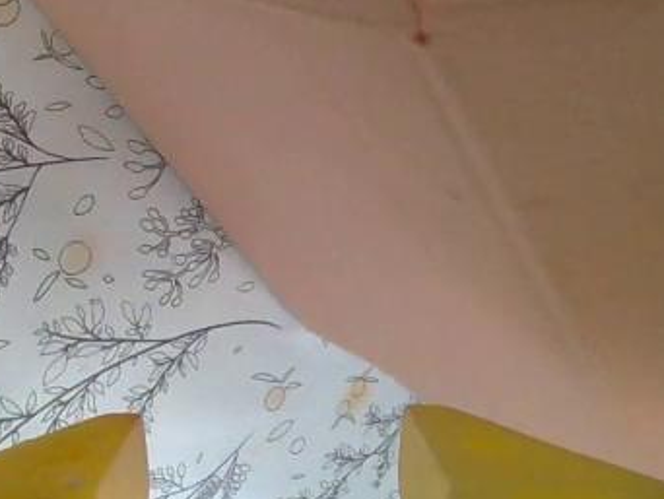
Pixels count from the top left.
(1) Which is closer: pixel x=61, y=257, pixel x=249, y=317?
Solution: Pixel x=61, y=257.
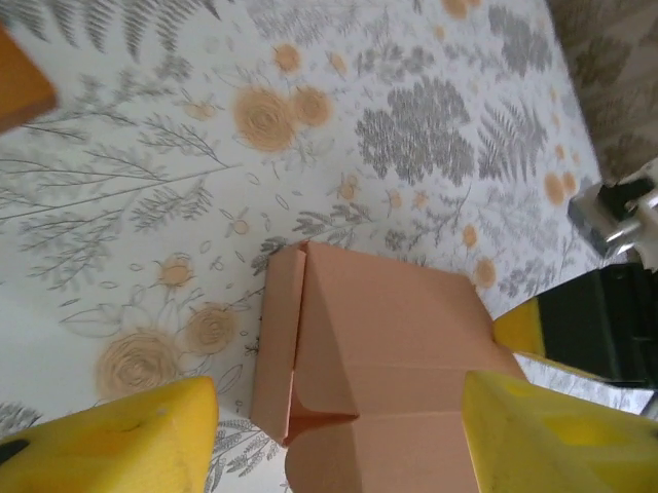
(2) Which is closer: pixel x=574, y=102, pixel x=293, y=326?
Solution: Pixel x=293, y=326.
